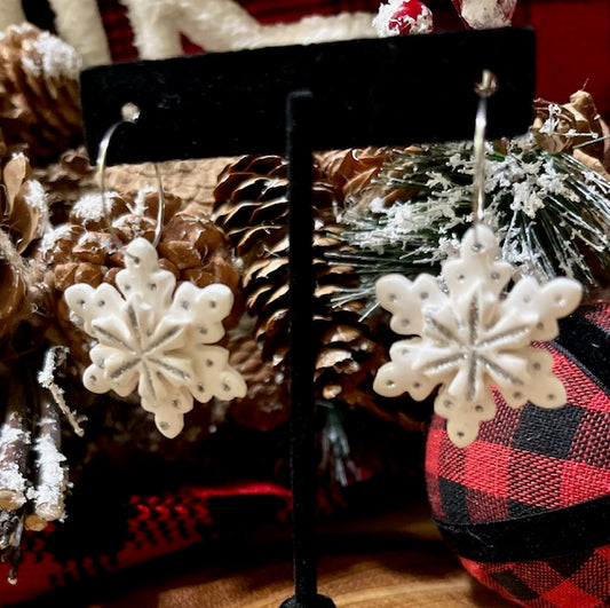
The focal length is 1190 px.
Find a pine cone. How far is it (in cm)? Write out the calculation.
Location: (270, 277)
Edges: (238, 160), (357, 403)
Size in pixels = √((357 - 238)² + (403 - 160)²) = 271 px
Real size ≈ 4.4 cm
Distance from the camera = focal length · real size / size in pixels = 1190 · 4.4 / 271 = 19.3 cm
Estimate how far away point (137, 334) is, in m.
0.158
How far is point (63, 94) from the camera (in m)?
0.218
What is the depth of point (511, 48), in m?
0.155
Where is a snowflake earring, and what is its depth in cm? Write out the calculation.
Location: (473, 325)
Edges: (462, 445), (493, 78)
Size in pixels = √((493 - 462)² + (445 - 78)²) = 368 px
Real size ≈ 4.8 cm
Distance from the camera = focal length · real size / size in pixels = 1190 · 4.8 / 368 = 15.5 cm
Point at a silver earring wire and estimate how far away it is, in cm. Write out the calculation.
Location: (480, 143)
Edges: (475, 226), (486, 70)
Size in pixels = √((486 - 475)² + (226 - 70)²) = 156 px
Real size ≈ 2.0 cm
Distance from the camera = focal length · real size / size in pixels = 1190 · 2.0 / 156 = 15.3 cm
